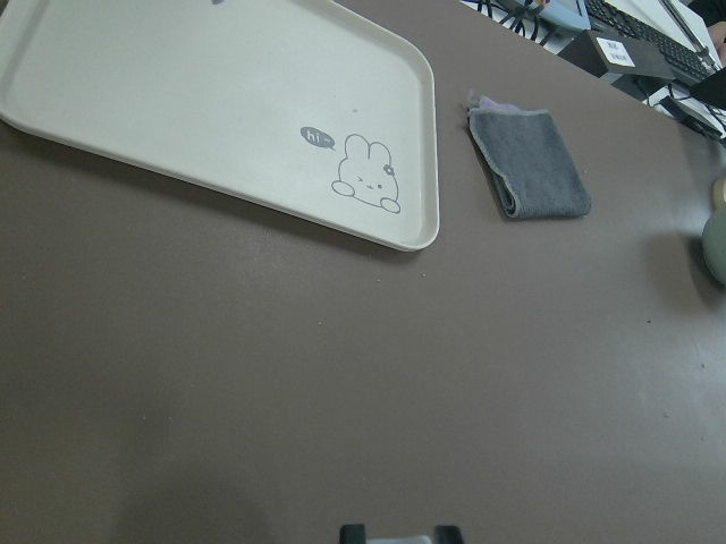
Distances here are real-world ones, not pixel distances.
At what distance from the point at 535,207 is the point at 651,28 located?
86.4 cm

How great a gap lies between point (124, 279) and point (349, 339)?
0.140m

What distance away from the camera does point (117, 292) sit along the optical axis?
28.3cm

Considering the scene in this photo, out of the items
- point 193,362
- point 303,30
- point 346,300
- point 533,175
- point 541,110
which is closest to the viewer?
point 193,362

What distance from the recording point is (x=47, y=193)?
0.933 feet

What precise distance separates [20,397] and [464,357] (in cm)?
27.4

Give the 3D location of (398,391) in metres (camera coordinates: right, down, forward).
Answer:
(0.023, 0.077, 0.348)

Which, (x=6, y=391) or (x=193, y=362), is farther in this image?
(x=193, y=362)

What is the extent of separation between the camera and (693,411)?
507 mm

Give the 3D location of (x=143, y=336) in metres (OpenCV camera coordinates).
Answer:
(-0.117, 0.032, 0.281)

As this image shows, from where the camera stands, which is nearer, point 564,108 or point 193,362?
point 193,362

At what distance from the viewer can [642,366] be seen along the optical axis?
1.619 ft

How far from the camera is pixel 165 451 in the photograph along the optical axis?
265 millimetres

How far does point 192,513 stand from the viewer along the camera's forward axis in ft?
0.853

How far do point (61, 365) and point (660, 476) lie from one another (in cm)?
46.0

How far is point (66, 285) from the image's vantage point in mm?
272

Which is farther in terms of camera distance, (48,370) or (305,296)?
(305,296)

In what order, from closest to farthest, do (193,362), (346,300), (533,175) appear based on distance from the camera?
(193,362), (346,300), (533,175)

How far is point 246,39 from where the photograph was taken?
1.309ft

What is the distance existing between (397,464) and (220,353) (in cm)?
12.9

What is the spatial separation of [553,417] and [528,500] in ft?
0.233

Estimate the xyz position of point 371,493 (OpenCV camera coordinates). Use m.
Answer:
(0.005, 0.129, 0.311)

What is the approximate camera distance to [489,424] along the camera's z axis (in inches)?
14.79
